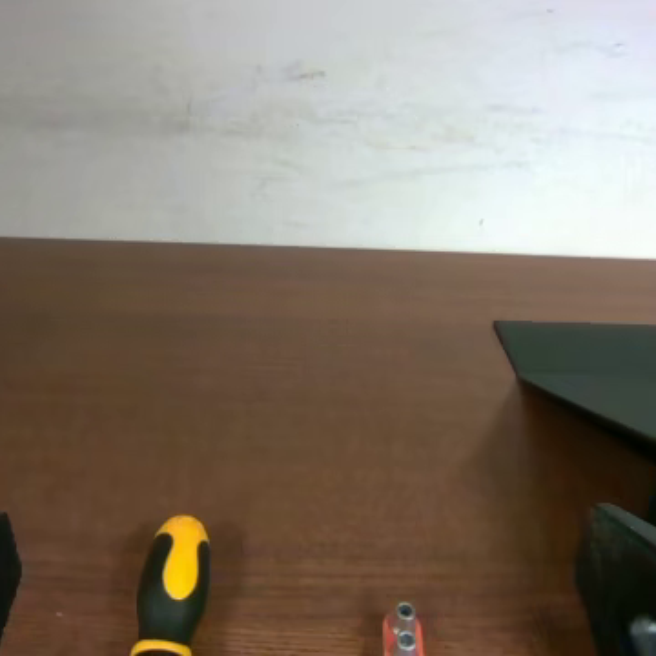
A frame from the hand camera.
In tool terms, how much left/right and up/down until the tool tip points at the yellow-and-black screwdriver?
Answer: left 0.052 meters / down 0.130 meters
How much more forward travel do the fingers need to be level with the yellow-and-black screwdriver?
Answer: 0.107 meters
